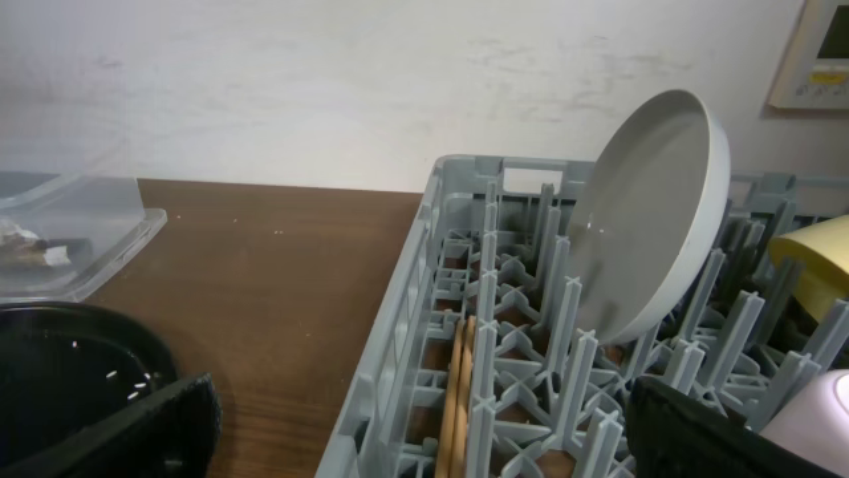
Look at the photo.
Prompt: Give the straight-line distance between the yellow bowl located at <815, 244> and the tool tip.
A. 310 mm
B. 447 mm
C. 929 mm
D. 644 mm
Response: A

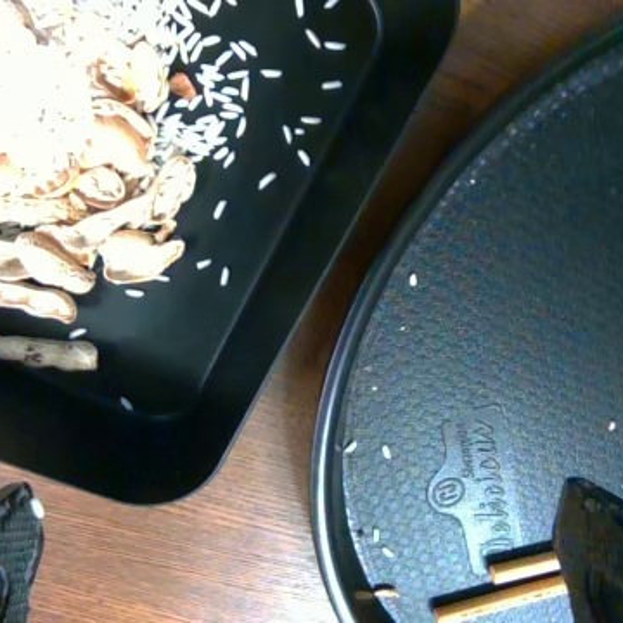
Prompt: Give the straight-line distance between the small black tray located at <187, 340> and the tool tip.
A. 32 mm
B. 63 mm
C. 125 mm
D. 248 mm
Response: C

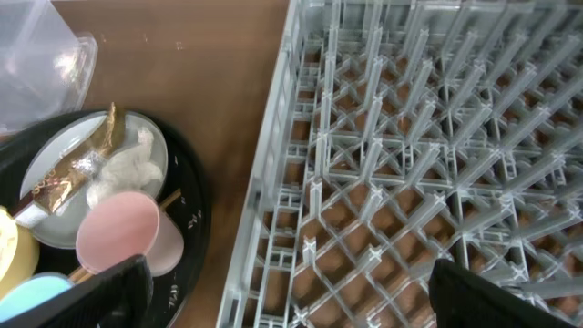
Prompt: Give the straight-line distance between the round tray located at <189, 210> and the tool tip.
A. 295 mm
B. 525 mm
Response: A

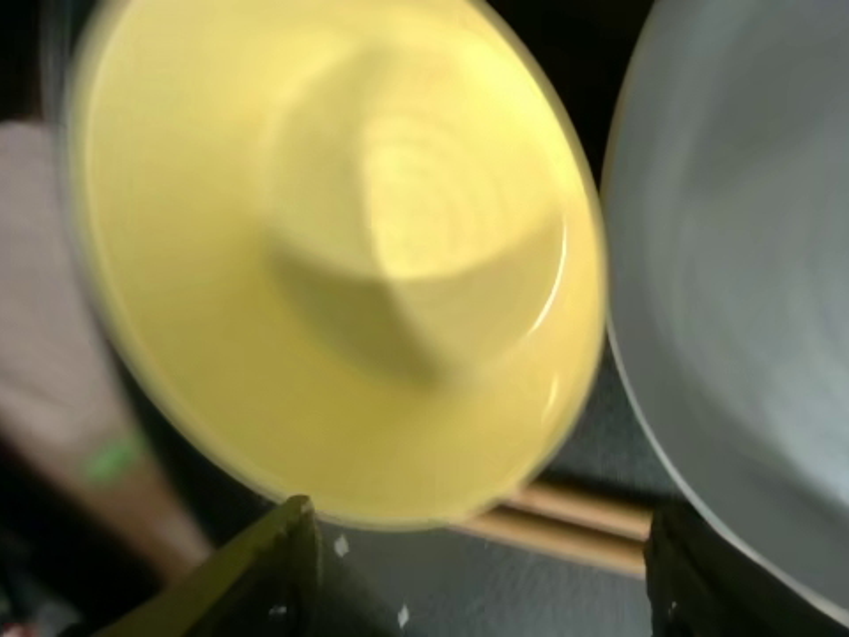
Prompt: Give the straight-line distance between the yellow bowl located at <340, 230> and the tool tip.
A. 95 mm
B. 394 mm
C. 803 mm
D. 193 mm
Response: A

